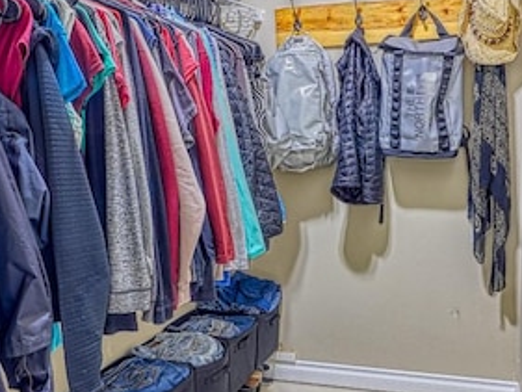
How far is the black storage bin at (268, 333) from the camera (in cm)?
238.5
